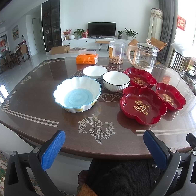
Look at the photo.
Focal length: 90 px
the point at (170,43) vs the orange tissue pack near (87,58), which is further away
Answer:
the point at (170,43)
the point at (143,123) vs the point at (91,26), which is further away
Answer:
the point at (91,26)
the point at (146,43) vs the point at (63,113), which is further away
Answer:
the point at (146,43)
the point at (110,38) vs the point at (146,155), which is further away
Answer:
the point at (110,38)
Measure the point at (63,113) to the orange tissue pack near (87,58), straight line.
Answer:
Around 42.7 cm, point to point.
